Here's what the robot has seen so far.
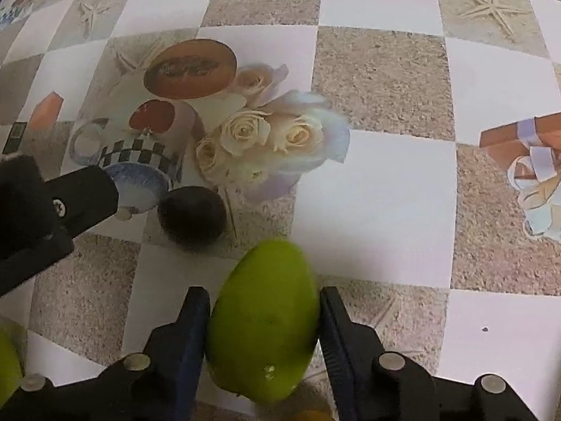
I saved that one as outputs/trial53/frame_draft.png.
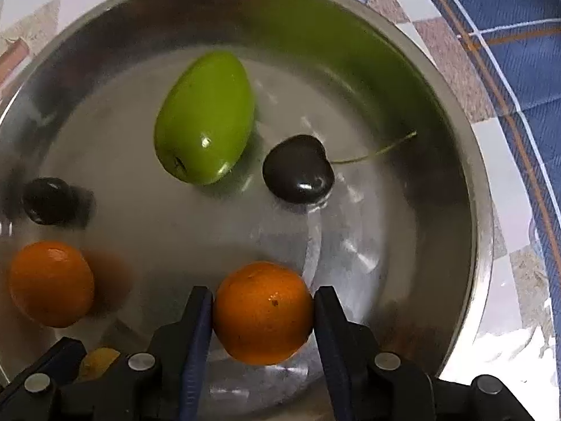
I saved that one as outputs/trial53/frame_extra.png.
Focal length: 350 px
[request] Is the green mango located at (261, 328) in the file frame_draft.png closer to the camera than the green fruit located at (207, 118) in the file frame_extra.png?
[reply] Yes
